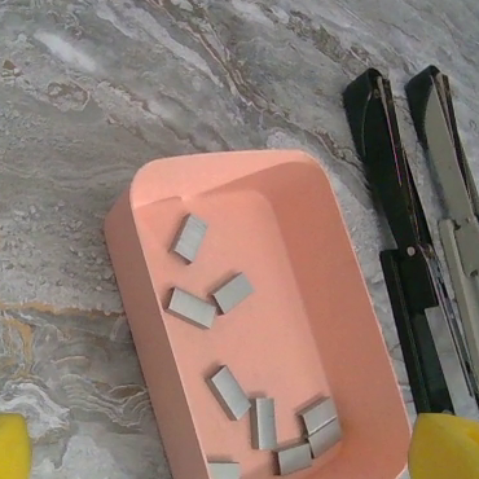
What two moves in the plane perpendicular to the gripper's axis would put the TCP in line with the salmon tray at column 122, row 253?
left by 4.3cm / down by 2.8cm
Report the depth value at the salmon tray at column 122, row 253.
22.9cm
